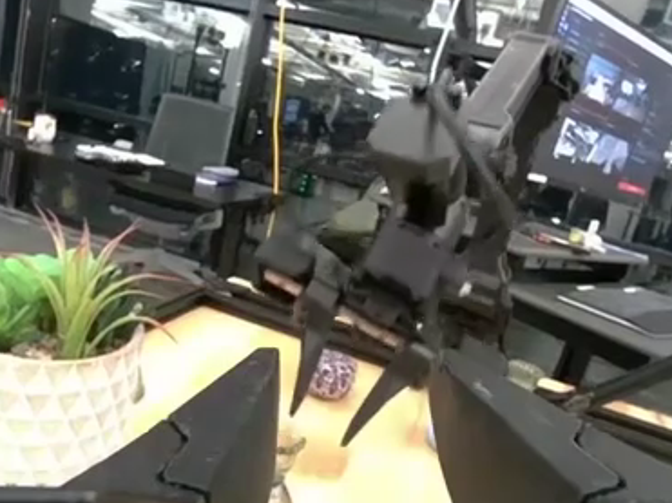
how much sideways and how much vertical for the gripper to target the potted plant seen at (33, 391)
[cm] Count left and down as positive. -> [16.6, 12.7]
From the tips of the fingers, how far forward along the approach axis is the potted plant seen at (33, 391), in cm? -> 20.0
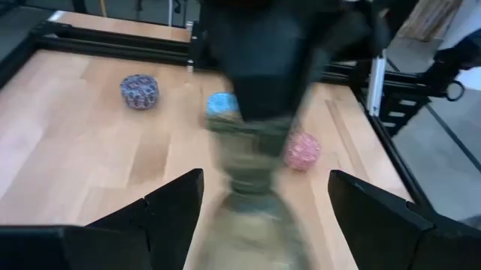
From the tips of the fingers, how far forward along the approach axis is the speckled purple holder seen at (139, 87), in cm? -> 33.6
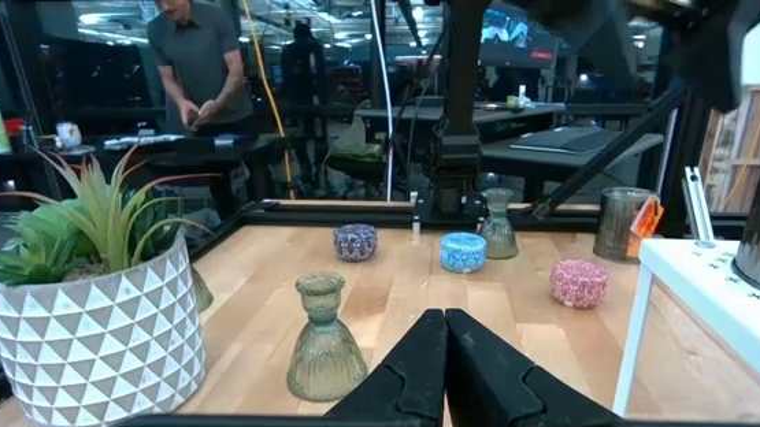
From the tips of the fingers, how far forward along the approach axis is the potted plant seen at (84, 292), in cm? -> 15.8
